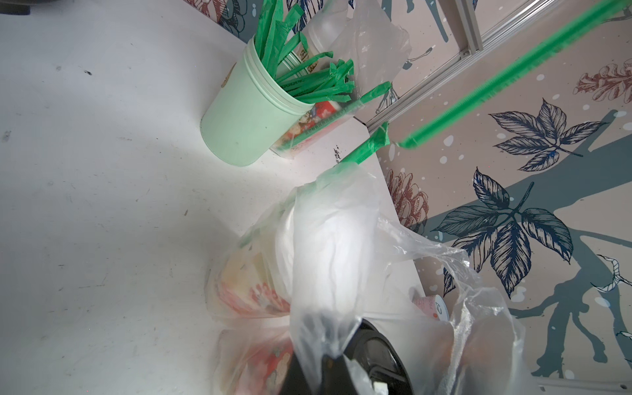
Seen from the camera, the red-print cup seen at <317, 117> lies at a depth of 37.8 cm.
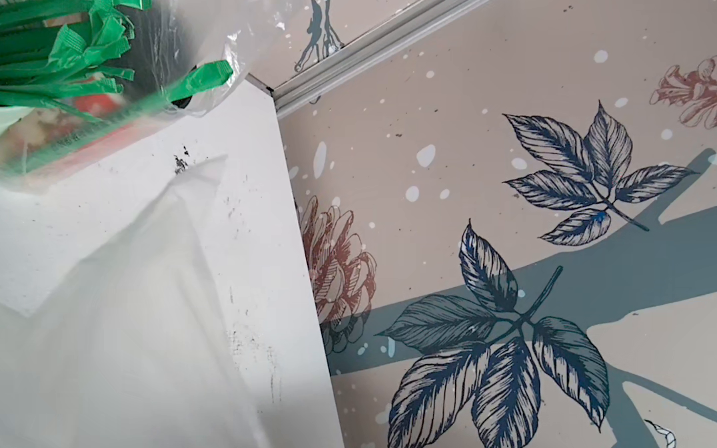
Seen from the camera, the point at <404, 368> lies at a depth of 73.3 cm.
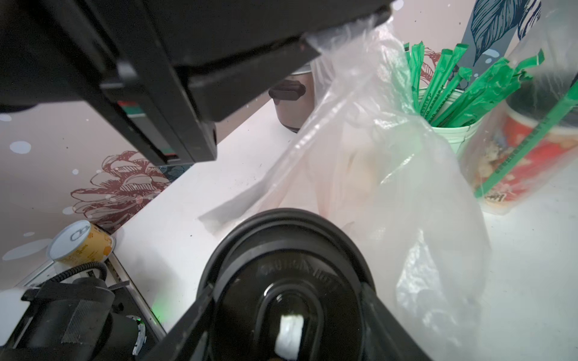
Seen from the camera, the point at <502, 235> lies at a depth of 30.6 cm.
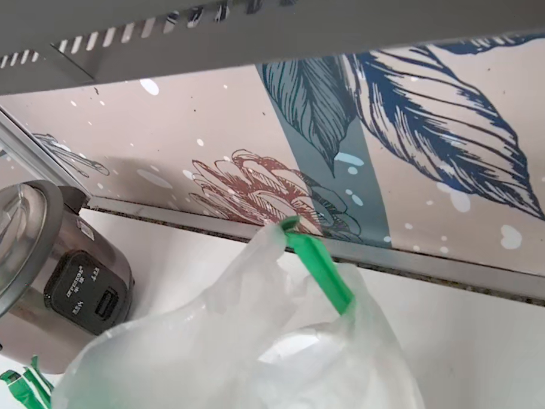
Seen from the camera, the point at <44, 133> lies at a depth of 68.3 cm.
